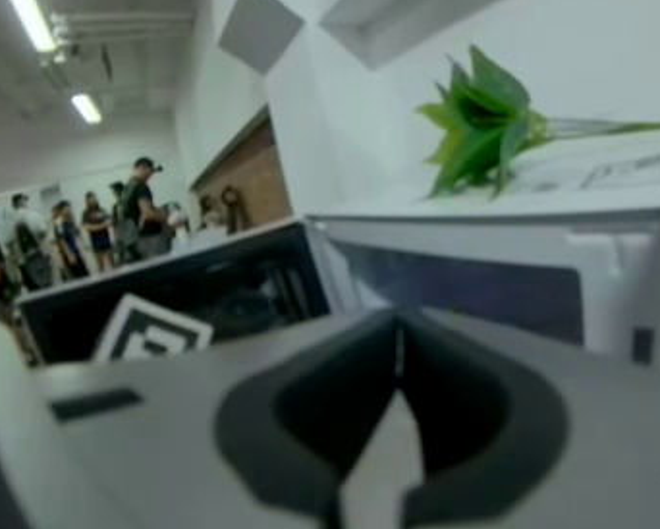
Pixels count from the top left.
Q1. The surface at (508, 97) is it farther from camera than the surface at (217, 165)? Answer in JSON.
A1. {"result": false}

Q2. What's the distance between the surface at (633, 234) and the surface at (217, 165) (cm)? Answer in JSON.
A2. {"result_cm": 327.6}

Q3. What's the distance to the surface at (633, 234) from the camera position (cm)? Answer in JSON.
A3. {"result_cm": 8.0}

